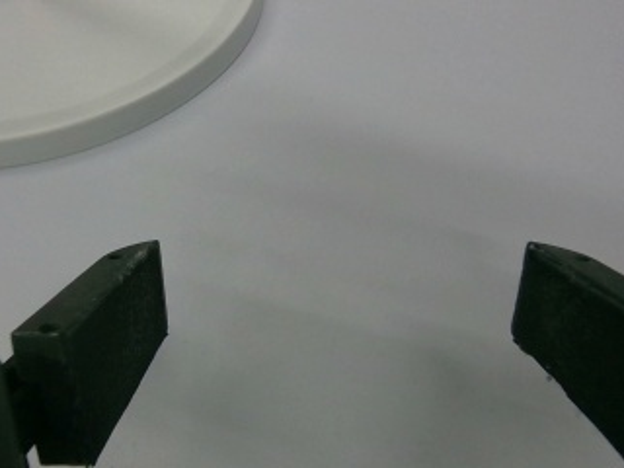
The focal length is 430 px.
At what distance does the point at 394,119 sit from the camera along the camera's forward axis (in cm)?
15.8

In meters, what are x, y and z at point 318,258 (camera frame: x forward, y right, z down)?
(0.127, 0.002, 0.007)

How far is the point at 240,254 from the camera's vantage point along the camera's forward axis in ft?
0.415

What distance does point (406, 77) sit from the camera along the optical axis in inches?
6.74

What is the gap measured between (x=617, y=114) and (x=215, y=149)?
0.155 meters

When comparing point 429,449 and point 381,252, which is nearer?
point 429,449

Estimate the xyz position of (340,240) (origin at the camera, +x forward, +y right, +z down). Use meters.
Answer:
(0.131, 0.009, 0.002)

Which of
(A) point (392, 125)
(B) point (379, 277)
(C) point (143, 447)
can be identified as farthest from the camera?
(A) point (392, 125)

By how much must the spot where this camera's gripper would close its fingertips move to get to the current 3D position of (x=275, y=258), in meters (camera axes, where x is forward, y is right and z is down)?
(0.014, -0.017, 0.001)

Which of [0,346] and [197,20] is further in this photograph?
[197,20]

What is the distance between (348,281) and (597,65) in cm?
15.1

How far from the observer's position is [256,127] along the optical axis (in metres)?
0.153

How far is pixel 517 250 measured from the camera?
133 mm

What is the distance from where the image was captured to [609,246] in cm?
13.5

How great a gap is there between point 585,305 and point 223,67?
0.147m

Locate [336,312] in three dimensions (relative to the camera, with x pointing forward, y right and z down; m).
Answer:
(0.119, 0.007, 0.022)

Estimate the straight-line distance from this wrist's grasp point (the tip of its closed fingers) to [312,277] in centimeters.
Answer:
1.4

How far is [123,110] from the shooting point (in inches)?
5.65

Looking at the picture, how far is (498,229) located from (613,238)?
3.7 cm

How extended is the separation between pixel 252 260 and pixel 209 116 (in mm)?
62

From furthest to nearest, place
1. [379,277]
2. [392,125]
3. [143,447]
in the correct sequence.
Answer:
[392,125]
[379,277]
[143,447]

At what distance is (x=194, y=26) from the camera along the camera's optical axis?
16.9cm

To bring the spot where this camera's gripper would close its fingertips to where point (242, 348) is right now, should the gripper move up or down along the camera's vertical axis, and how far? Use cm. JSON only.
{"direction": "down", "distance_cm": 2.4}

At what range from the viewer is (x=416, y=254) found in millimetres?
130

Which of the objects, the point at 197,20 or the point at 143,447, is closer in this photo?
the point at 143,447

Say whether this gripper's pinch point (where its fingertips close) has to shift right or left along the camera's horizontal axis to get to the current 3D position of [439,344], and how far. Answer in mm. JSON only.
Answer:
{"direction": "right", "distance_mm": 29}

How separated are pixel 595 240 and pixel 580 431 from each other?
60mm
